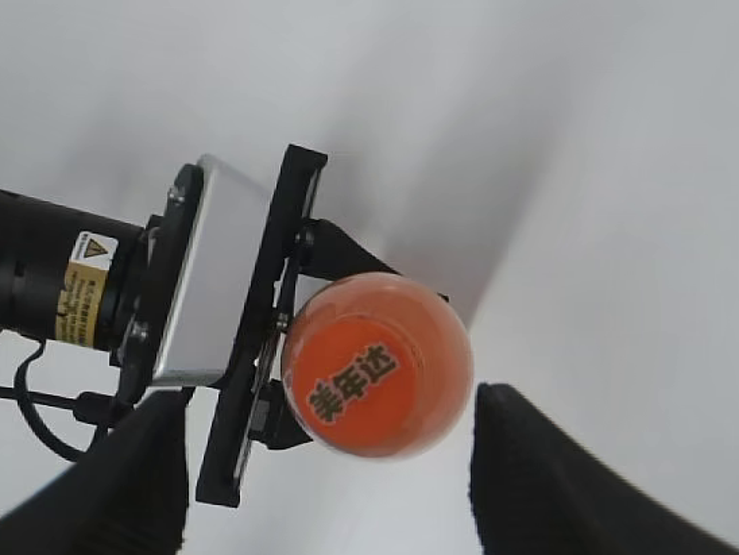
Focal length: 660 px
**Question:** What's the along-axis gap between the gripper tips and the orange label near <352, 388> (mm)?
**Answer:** 28 mm

